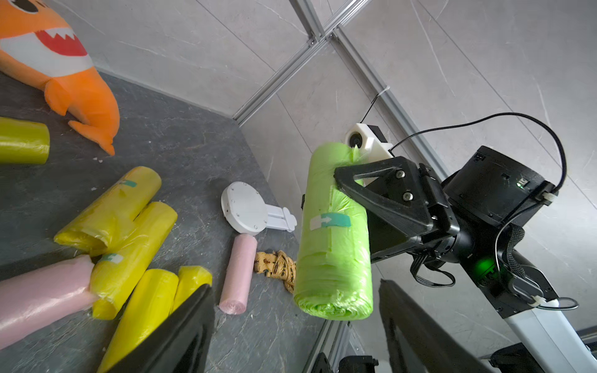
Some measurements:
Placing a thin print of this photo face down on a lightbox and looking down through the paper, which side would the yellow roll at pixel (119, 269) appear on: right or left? Right
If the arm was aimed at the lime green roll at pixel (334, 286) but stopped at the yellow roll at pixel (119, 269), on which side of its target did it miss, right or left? Left
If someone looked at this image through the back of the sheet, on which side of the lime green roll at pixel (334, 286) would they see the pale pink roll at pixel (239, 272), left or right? Right
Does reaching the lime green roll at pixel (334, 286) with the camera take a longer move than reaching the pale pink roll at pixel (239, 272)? No
